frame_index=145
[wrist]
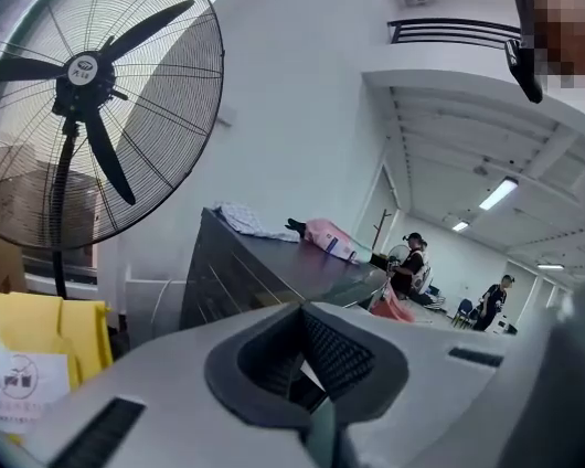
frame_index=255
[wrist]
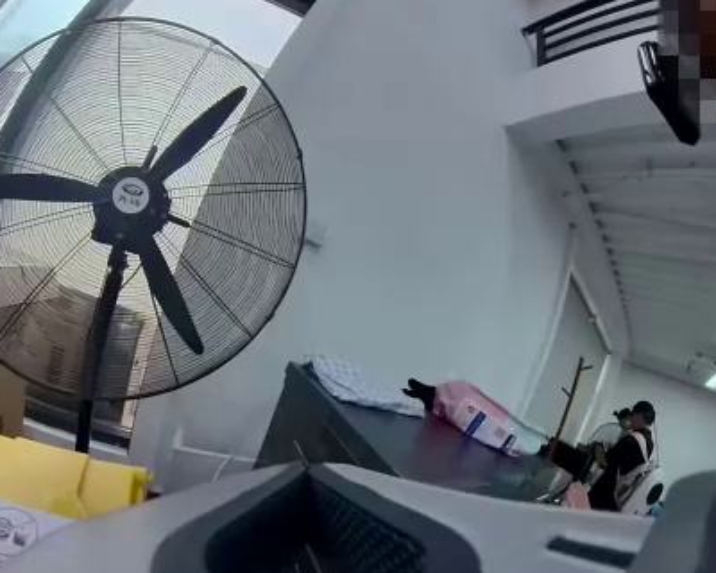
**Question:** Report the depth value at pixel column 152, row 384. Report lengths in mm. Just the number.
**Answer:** 431

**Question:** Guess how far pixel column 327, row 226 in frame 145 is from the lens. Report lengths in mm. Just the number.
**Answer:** 584

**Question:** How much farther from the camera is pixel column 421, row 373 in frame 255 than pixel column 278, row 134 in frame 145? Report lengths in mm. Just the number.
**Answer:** 357

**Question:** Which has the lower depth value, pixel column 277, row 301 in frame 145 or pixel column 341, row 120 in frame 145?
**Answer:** pixel column 277, row 301 in frame 145

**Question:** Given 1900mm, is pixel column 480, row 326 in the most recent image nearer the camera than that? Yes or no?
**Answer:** yes

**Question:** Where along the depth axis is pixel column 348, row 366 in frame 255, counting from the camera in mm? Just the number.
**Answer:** 622

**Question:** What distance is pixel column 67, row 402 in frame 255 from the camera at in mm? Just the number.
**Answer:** 702

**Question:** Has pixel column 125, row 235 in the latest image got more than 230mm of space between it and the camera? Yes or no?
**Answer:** yes

